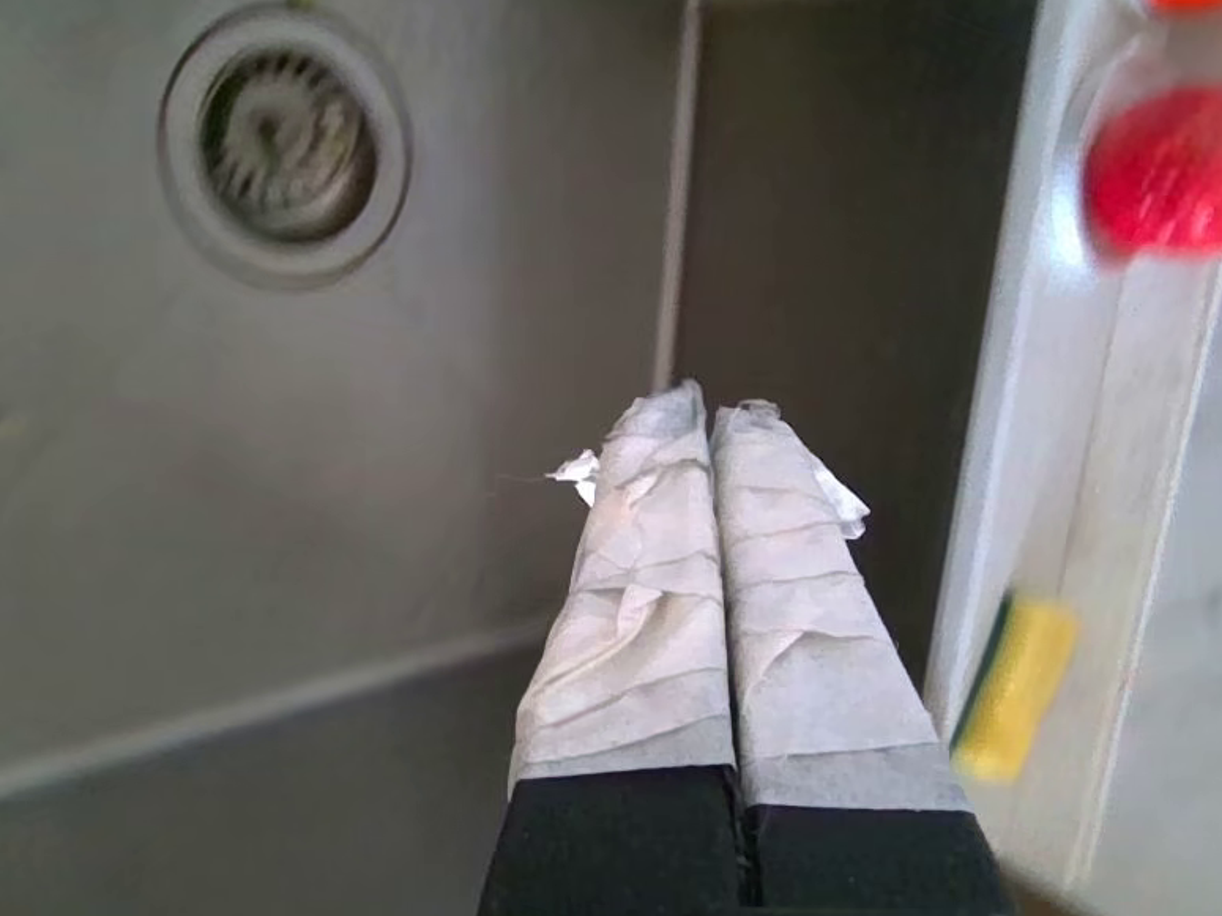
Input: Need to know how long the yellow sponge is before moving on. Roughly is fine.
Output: 4 inches
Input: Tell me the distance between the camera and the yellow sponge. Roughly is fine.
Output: 21 inches
